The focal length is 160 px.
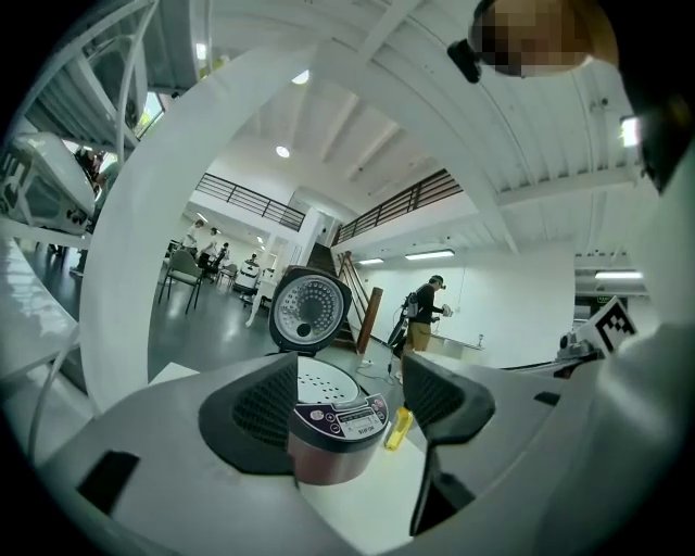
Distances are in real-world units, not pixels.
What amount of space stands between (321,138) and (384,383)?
20.438 feet

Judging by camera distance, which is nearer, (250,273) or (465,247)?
(465,247)

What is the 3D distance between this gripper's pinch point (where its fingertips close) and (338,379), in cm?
41.4

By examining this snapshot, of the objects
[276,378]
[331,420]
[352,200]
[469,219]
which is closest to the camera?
[276,378]

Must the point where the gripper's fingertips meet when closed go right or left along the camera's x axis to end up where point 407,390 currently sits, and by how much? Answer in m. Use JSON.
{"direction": "right", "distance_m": 0.024}

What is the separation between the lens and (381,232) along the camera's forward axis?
367.7 centimetres

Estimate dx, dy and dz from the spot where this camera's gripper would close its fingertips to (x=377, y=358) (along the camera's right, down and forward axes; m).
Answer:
(0.465, 1.497, 2.714)

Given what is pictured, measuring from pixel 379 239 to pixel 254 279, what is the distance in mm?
3723

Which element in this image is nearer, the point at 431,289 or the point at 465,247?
the point at 431,289

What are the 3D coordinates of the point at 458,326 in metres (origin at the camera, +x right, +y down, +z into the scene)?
(1.966, 0.938, 2.633)

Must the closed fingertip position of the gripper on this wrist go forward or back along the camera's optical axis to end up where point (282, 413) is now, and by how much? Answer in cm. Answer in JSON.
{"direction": "back", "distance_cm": 4.5}

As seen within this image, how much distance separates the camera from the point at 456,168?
1267 mm

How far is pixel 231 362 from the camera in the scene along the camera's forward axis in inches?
51.98

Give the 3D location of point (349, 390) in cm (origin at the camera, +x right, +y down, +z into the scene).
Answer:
(-0.7, 30.8, 38.5)

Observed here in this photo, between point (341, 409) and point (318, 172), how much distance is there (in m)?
6.794

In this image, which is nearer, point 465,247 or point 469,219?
point 469,219

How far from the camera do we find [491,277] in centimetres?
240.3

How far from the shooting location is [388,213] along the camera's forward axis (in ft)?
12.785

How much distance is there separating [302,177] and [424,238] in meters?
4.984

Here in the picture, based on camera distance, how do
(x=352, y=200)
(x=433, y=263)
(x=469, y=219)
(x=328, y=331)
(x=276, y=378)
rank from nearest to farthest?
(x=276, y=378), (x=328, y=331), (x=469, y=219), (x=433, y=263), (x=352, y=200)

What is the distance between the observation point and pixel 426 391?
0.213 feet

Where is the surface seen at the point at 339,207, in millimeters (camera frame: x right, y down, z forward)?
(-498, -2707, 6264)

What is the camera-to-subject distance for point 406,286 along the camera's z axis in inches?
157.75

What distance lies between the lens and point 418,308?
214.9 centimetres

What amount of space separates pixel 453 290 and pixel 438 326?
0.780m

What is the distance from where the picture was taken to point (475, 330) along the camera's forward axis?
2362 millimetres

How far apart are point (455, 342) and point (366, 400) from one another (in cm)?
276.6
